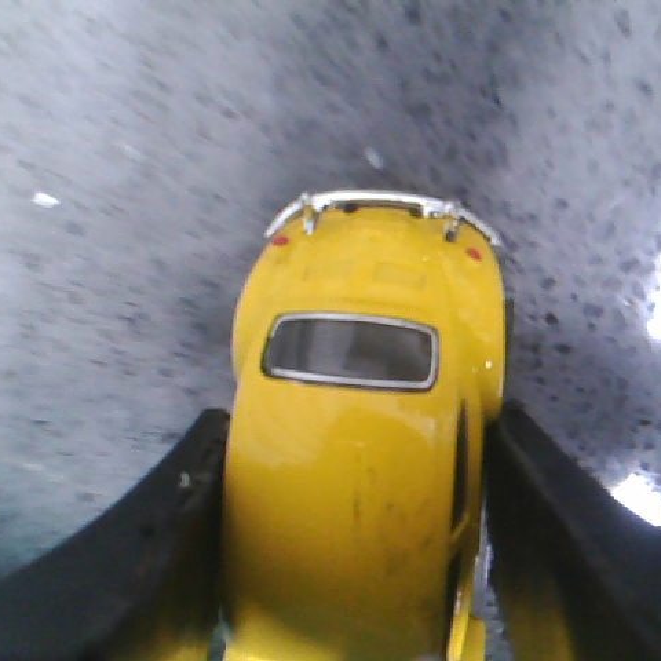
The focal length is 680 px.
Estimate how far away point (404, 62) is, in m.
0.124
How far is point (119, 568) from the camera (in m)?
0.067
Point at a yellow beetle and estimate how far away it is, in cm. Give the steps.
Location: (368, 333)
Edges: (232, 421), (482, 436)
Apparent span = √((482 − 232)² + (436 − 421)²) = 250 px
Real span ≈ 3.6 cm
Distance from the camera = focal length × real span / apparent span = 680 × 3.6 / 250 = 9.8 cm
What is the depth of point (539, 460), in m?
0.094
